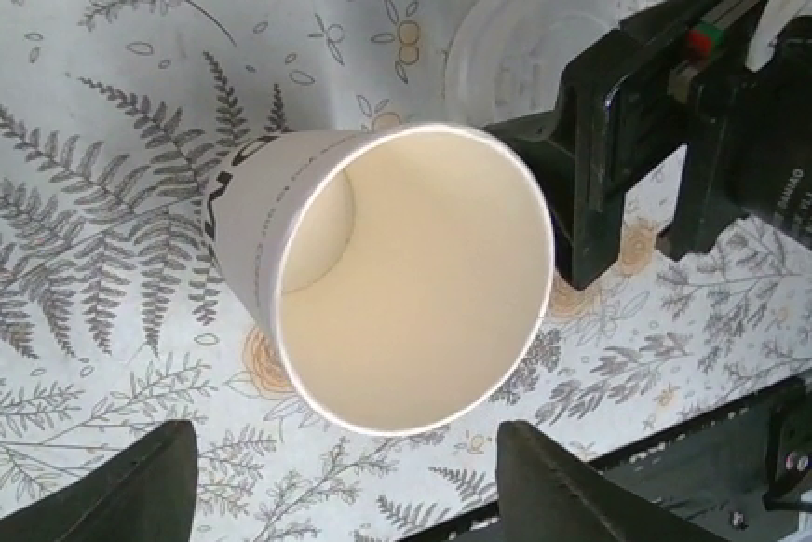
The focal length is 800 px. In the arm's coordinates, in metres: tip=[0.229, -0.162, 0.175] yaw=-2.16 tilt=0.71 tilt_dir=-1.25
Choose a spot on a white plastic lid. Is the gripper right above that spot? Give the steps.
White plastic lid: pixel (535, 19)
Spot straight below the gripper: (139, 238)
Gap right in the picture ≈ 0.170 m
Gap up in the picture ≈ 0.077 m
Picture right, in the arm's axes = (cos(yaw), sin(yaw)) = (cos(-2.16), sin(-2.16)) = (-0.556, -0.831)
Picture up, in the arm's axes = (-sin(yaw), cos(yaw)) = (0.831, -0.556)
Move = gap right × picture right + gap up × picture up = 0.170 × (-0.556, -0.831) + 0.077 × (0.831, -0.556) = (-0.031, -0.184) m
Target = tip + move = (0.229, -0.162) + (-0.031, -0.184) = (0.198, -0.346) m
Distance to move = √((-0.031)² + (-0.184)²) = 0.187 m
Lined up (within 0.02 m)? 0.187 ≥ 0.02, so no
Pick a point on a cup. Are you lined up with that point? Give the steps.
Cup: pixel (377, 230)
Spot straight below the gripper: (139, 238)
Gap right in the picture ≈ 0.082 m
Gap up in the picture ≈ 0.001 m
Picture right, in the arm's axes = (cos(yaw), sin(yaw)) = (cos(-2.16), sin(-2.16)) = (-0.556, -0.831)
Picture up, in the arm's axes = (-sin(yaw), cos(yaw)) = (0.831, -0.556)
Move = gap right × picture right + gap up × picture up = 0.082 × (-0.556, -0.831) + 0.001 × (0.831, -0.556) = (-0.045, -0.069) m
Target = tip + move = (0.229, -0.162) + (-0.045, -0.069) = (0.184, -0.231) m
Distance to move = √((-0.045)² + (-0.069)²) = 0.082 m
Lined up (within 0.02 m)? 0.082 ≥ 0.02, so no
